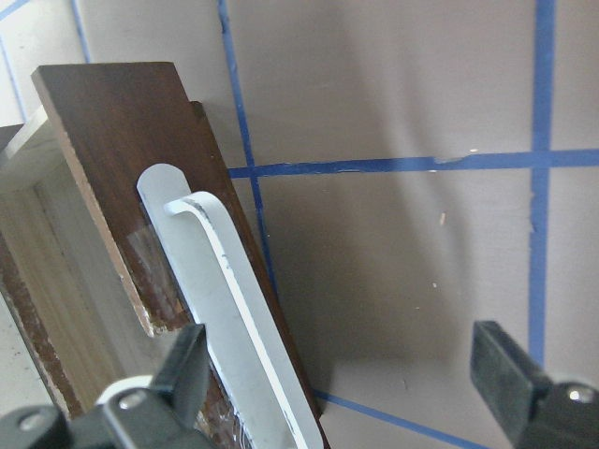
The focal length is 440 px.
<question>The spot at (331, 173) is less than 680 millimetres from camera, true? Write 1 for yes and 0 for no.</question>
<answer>1</answer>
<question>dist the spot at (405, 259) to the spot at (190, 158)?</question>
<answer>177 millimetres</answer>
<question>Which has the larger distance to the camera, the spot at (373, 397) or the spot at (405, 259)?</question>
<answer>the spot at (373, 397)</answer>
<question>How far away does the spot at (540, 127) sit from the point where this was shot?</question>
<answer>248 millimetres</answer>
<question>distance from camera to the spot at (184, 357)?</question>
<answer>120 millimetres</answer>
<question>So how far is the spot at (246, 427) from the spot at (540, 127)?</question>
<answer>230 millimetres</answer>
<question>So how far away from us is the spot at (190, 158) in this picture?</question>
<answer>249 millimetres</answer>
